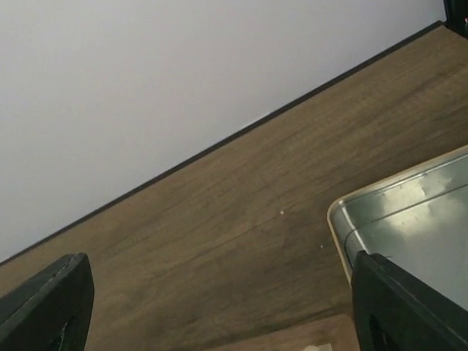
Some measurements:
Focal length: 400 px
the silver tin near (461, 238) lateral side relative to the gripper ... Right.
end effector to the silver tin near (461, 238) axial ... 20 cm.
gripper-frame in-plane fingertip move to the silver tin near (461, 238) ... Right by 21 cm, down by 15 cm.
